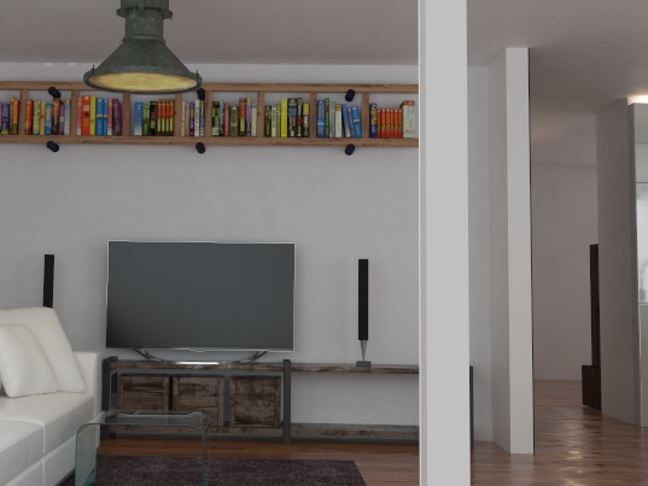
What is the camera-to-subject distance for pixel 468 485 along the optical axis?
2.25 m

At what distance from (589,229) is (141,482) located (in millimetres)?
8914

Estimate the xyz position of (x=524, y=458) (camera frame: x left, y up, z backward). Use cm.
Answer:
(-116, -126, -649)

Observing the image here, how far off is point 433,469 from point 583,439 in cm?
549

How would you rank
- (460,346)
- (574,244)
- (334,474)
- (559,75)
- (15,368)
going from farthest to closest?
(574,244), (559,75), (334,474), (15,368), (460,346)

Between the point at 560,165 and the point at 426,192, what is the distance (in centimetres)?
1102

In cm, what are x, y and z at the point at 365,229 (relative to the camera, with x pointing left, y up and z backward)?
(-27, 9, -727)

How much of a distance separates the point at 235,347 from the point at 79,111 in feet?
6.21

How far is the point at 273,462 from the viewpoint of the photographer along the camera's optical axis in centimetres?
594

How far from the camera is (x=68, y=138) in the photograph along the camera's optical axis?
7037mm

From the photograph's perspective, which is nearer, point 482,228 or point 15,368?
point 15,368

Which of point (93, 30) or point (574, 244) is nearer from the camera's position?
point (93, 30)

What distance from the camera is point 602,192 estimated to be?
9.16 metres

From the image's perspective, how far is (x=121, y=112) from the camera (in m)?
7.16

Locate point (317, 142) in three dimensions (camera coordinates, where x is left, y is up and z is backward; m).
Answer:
(0.04, 0.67, -7.12)

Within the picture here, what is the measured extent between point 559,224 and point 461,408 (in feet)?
36.3

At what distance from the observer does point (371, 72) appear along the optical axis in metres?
7.32

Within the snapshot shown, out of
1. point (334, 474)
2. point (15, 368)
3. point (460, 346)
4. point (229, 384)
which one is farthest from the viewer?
point (229, 384)

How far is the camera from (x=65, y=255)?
7.15m

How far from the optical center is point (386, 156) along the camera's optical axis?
7300 millimetres

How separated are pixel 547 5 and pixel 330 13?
117 centimetres

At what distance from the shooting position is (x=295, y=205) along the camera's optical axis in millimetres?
7251
